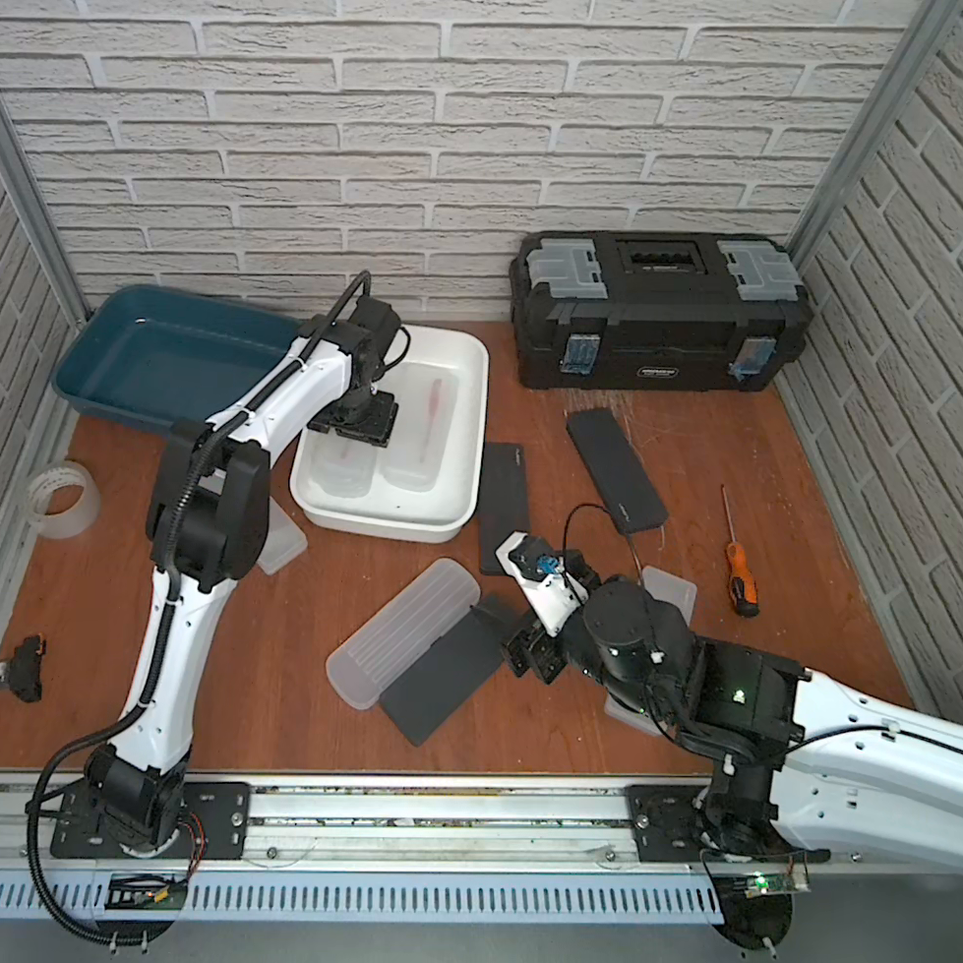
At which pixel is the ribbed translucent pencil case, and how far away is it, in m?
(394, 635), 0.871 m
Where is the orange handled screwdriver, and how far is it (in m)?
(743, 586), 0.901 m
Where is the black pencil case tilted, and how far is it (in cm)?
(623, 482), 102.7 cm
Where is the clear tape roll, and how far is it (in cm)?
(68, 524), 95.7 cm
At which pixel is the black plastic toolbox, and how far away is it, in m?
(593, 312), 1.013 m
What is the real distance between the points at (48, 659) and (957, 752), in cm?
88.8
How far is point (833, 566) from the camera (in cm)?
95.4
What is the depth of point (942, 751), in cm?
48.8
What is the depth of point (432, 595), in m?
0.903
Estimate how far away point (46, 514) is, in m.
0.993
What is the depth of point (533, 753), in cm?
80.5
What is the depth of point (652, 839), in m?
0.745
